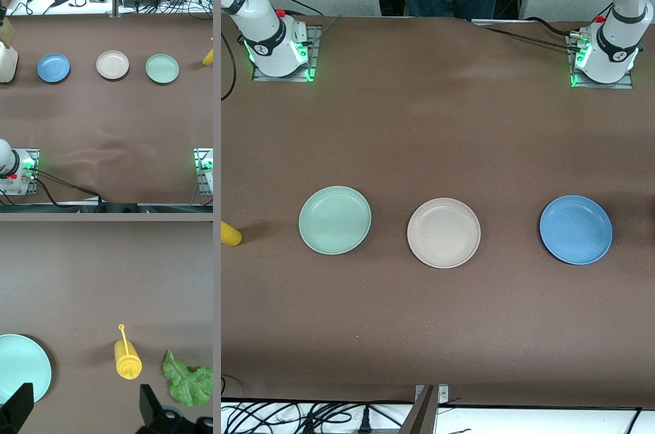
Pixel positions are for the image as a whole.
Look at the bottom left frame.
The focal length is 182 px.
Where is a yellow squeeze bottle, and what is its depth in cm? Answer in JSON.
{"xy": [127, 360], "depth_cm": 33.1}
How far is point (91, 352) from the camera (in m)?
0.480
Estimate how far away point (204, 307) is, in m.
0.453
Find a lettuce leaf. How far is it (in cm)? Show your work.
Pixel: (190, 380)
Edge pixels: (164, 372), (211, 392)
Apparent size = √((211 − 164)² + (392 − 372)²) = 51 px
Actual size ≈ 13.2 cm
Depth = focal length × actual size / apparent size = 182 × 13.2 / 51 = 47.1 cm
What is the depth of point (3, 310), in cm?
47.7
